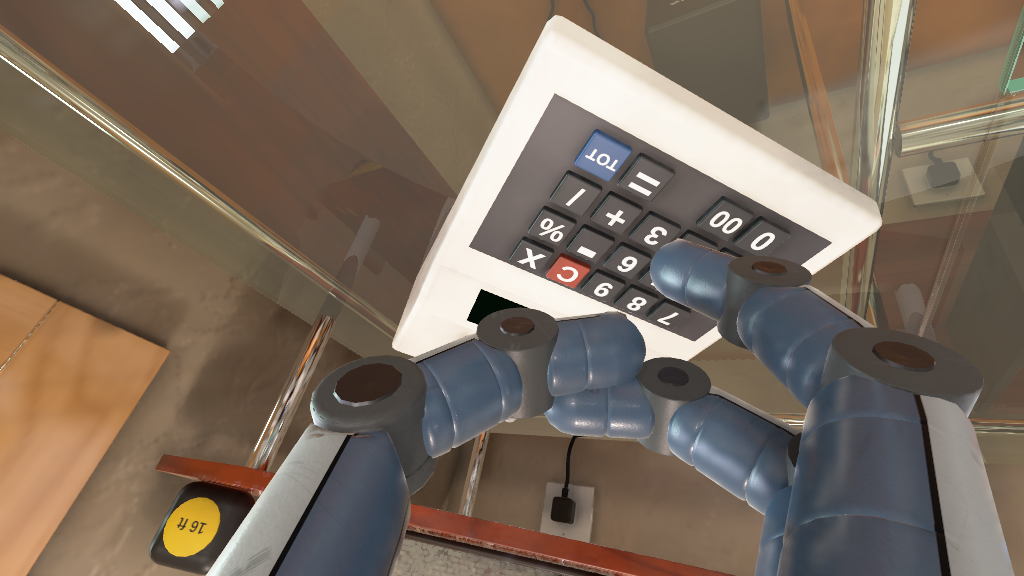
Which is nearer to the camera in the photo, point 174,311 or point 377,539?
point 377,539

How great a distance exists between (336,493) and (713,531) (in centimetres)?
70.4

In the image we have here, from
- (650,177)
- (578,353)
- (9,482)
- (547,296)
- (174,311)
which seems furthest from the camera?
(174,311)

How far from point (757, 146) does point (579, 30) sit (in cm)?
9.9

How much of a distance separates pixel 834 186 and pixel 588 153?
12.7 centimetres

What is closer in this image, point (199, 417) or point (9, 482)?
point (9, 482)

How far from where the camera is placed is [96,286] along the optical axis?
43.2 cm

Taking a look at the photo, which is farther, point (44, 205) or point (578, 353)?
point (44, 205)

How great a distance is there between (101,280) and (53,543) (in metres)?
0.23

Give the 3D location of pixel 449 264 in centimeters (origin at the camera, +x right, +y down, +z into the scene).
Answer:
(-3.9, -1.5, 28.6)

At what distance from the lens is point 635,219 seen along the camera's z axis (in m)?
0.24

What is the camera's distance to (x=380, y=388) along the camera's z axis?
81mm

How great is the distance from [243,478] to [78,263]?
25.9cm

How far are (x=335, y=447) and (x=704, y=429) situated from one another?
0.07 meters

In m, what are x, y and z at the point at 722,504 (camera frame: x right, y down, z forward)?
(0.293, 0.302, 0.634)

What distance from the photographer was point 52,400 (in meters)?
0.38

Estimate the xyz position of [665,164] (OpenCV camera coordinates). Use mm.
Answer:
(74, -60, 220)

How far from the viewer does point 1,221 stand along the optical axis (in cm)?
38.2

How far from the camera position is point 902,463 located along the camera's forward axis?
0.05 metres

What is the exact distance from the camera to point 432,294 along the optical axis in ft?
0.96

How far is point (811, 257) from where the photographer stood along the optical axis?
25.2 cm

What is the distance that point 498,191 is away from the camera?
242 mm

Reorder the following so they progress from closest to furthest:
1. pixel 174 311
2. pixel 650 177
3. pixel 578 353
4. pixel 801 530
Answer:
1. pixel 801 530
2. pixel 578 353
3. pixel 650 177
4. pixel 174 311
